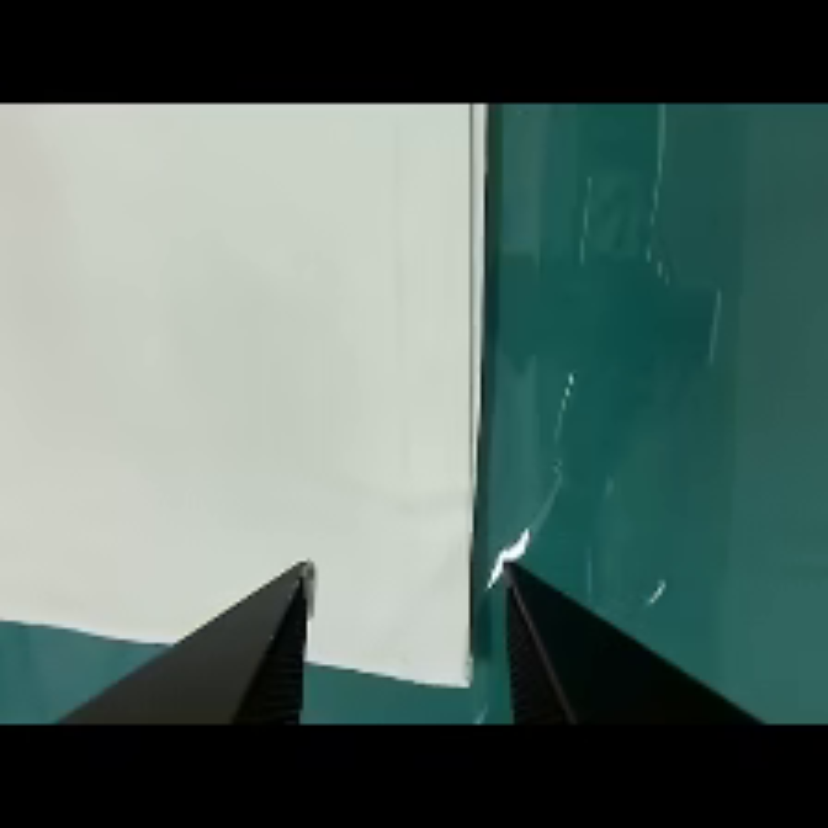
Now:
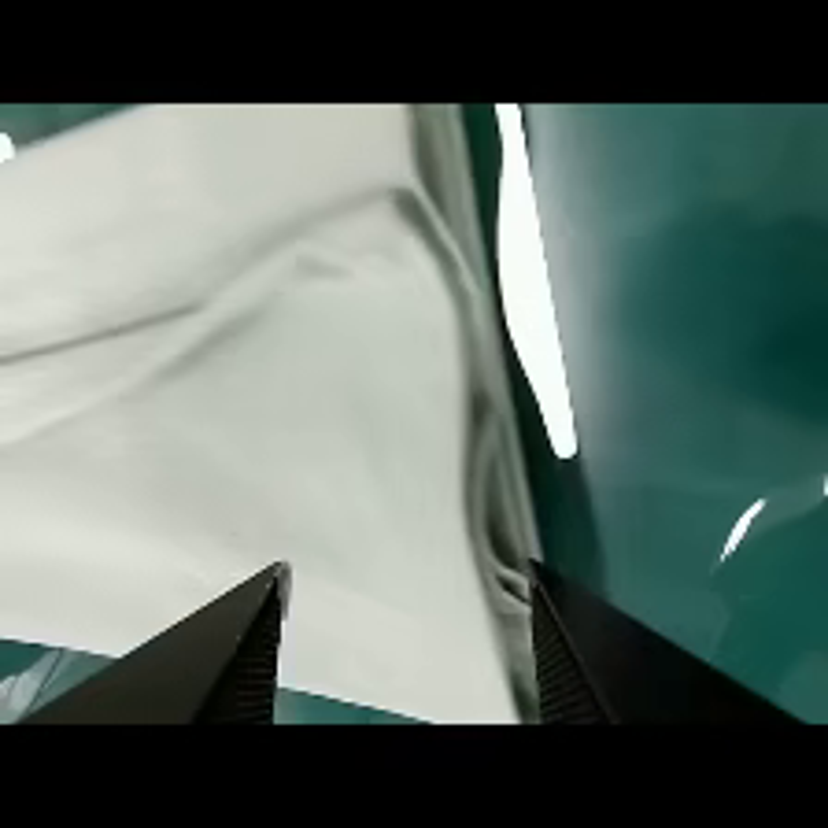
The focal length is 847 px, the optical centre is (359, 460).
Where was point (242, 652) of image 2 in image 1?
on the gripper
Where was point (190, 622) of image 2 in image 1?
on the gripper
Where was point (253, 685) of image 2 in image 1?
on the gripper
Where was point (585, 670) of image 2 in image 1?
on the gripper
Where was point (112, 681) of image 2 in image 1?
on the gripper
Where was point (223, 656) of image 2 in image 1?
on the gripper
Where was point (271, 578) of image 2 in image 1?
on the gripper
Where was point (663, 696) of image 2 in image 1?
on the gripper
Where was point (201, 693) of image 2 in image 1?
on the gripper
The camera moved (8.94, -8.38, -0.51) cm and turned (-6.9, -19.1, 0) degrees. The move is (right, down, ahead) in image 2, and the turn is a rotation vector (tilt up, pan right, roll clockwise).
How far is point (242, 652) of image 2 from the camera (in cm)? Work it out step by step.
Match in image 1: it moves with the camera, so can't triangulate
Depth by eye ≈ 13.5 cm
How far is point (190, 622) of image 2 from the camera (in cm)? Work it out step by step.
Match in image 1: it moves with the camera, so can't triangulate
Depth by eye ≈ 13.5 cm
